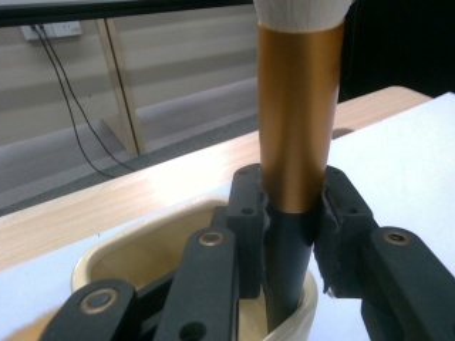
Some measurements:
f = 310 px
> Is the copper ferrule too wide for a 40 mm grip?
no
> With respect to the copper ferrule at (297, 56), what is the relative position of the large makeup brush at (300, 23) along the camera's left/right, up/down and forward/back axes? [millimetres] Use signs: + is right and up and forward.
0, 6, -3
